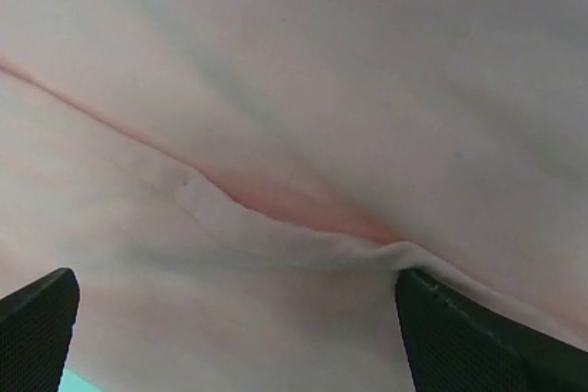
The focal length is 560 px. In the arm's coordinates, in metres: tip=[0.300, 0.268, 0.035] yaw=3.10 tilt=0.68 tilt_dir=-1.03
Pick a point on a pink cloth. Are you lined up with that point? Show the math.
Pink cloth: pixel (198, 85)
Where the gripper would land if lowered vertically: (260, 258)
Gap right in the picture ~ -0.020 m
Gap up in the picture ~ 0.048 m
Picture right, in the arm's axes = (cos(yaw), sin(yaw)) = (cos(3.10), sin(3.10)) = (-0.999, 0.042)
Picture up, in the arm's axes = (-sin(yaw), cos(yaw)) = (-0.042, -0.999)
Move = gap right * picture right + gap up * picture up = -0.020 * (-0.999, 0.042) + 0.048 * (-0.042, -0.999) = (0.018, -0.049) m
Goal = tip + move = (0.300, 0.268) + (0.018, -0.049) = (0.318, 0.219) m
Length of the move = sqrt(0.018**2 + (-0.049)**2) = 0.052 m
Lined up (within 0.02 m)? 0.052 >= 0.02, so no
